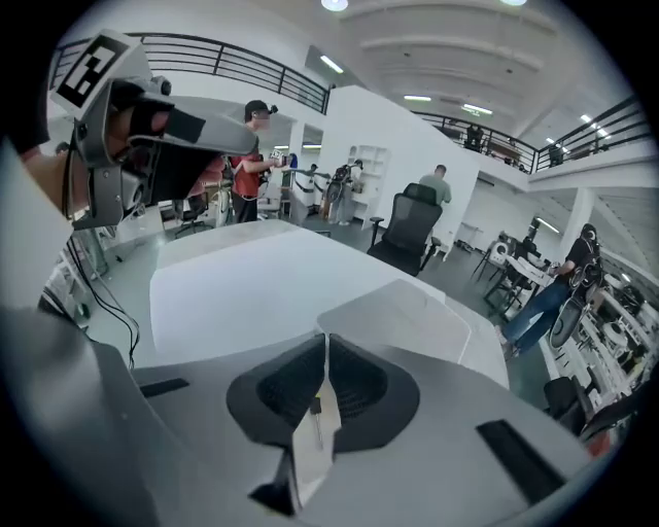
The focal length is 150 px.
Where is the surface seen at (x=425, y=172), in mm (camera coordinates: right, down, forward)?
(1970, -1806, 2646)

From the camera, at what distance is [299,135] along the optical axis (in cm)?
324.8

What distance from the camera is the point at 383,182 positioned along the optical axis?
319.9 centimetres

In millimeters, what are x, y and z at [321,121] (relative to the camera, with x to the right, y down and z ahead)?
(-224, -3917, 3540)

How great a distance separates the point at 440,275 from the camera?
224.7cm

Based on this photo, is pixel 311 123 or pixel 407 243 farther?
pixel 311 123

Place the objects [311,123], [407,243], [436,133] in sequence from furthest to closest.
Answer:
[311,123], [436,133], [407,243]

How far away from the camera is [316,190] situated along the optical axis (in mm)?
3699

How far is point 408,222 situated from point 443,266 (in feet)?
5.889

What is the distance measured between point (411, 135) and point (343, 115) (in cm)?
185.1

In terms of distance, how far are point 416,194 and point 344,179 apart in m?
1.999

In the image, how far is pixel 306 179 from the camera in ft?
10.444

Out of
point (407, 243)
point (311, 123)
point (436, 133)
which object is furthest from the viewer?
point (311, 123)

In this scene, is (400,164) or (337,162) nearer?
(400,164)

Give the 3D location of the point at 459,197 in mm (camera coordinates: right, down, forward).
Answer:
(2557, -1244, 2409)

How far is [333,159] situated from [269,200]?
2.452 metres

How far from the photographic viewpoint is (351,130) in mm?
3144

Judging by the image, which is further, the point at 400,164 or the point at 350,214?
the point at 350,214

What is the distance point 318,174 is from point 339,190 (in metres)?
0.975

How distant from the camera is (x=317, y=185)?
367.2 cm

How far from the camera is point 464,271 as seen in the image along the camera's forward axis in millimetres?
2544

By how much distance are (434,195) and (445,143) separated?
2.287 meters

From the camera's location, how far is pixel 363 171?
3.333 meters
